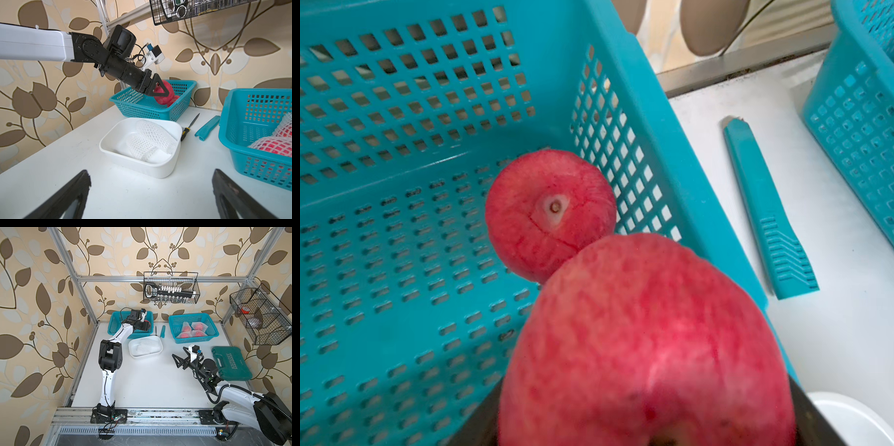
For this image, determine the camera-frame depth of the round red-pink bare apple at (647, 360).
6.3 cm
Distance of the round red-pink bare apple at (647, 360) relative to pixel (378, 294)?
21.5 cm
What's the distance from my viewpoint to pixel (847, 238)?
23.8 cm
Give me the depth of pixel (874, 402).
20.9 cm
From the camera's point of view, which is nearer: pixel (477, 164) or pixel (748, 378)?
pixel (748, 378)
